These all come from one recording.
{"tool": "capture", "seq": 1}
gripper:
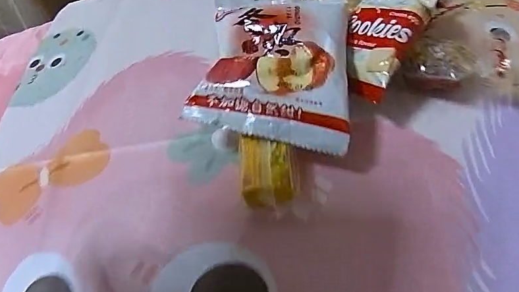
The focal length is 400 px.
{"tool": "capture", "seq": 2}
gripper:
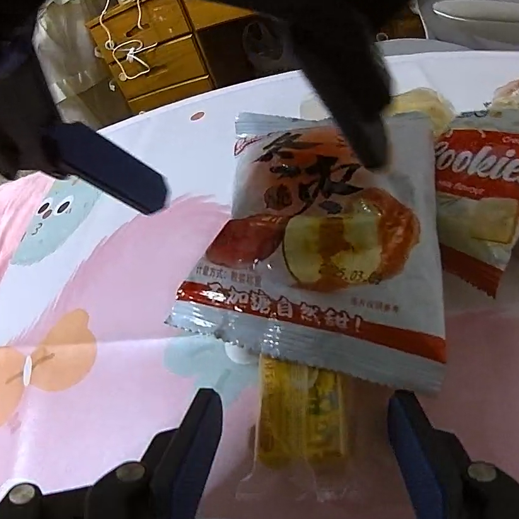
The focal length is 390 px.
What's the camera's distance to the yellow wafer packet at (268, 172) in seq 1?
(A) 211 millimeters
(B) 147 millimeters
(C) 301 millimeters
A
